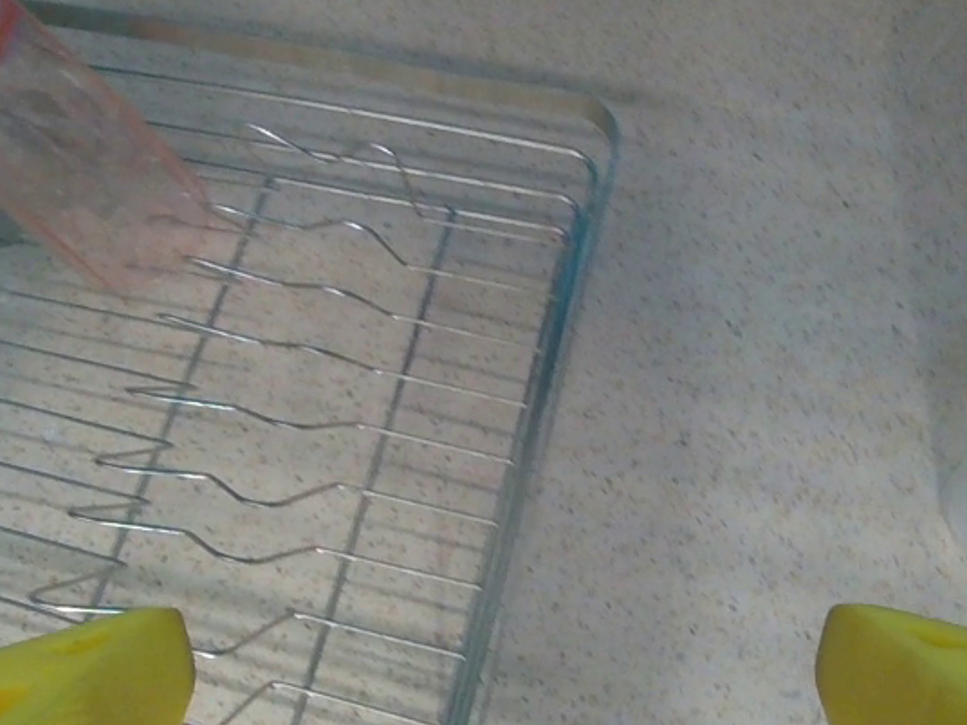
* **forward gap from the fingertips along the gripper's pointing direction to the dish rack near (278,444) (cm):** 25.1
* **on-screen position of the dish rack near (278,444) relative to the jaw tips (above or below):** above
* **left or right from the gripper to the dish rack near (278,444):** left
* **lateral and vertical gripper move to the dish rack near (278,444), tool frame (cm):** 11.5 left and 12.3 down
